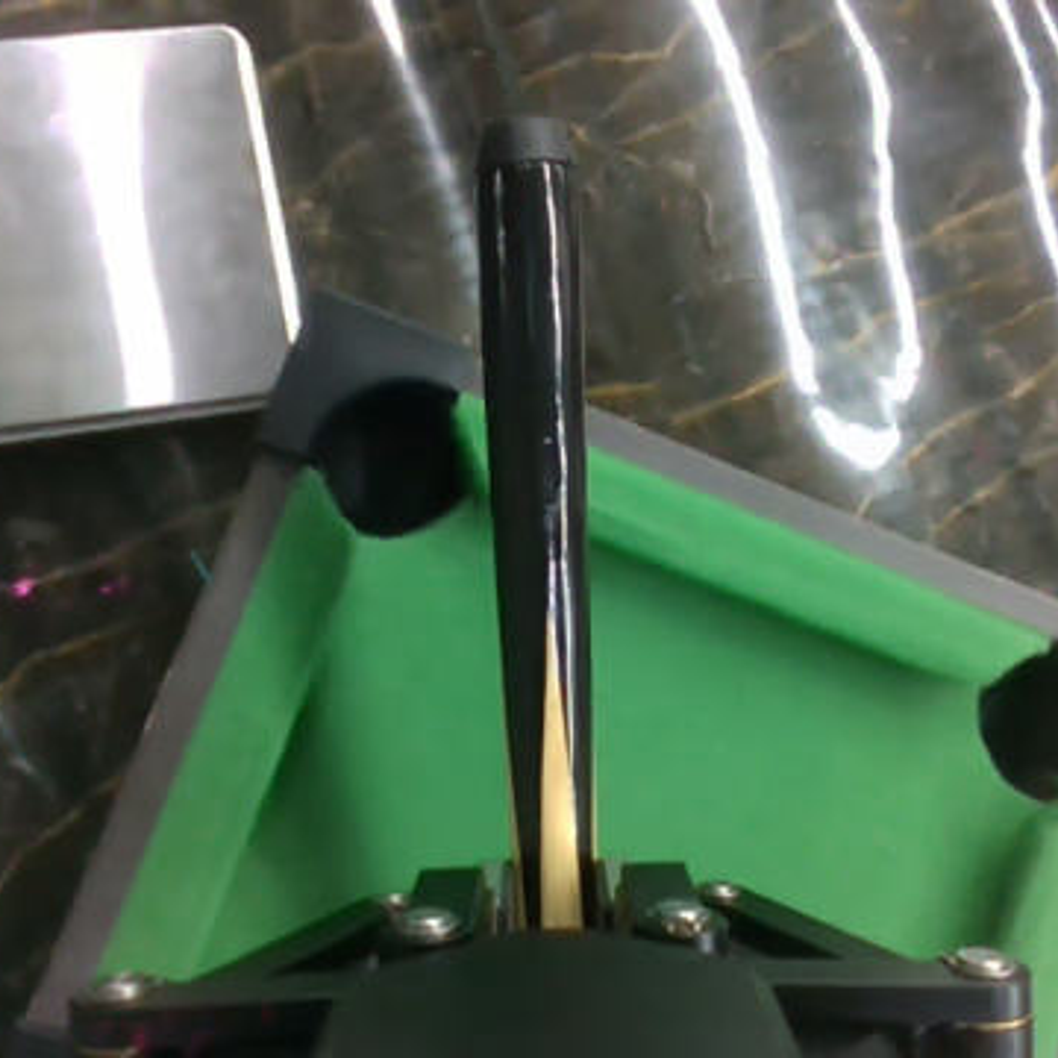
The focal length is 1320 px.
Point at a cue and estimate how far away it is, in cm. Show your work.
Location: (524, 180)
Edge pixels: (495, 524), (584, 522)
Size in pixels = sqrt((584 - 495)**2 + (524 - 522)**2) = 89 px
Real size ~ 1.0 cm
Depth = focal length * real size / size in pixels = 1320 * 1.0 / 89 = 14.8 cm
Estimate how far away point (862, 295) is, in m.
0.394
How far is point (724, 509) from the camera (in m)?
0.306
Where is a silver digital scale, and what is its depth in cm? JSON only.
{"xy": [16, 195], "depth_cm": 33.8}
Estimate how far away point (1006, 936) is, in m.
0.314
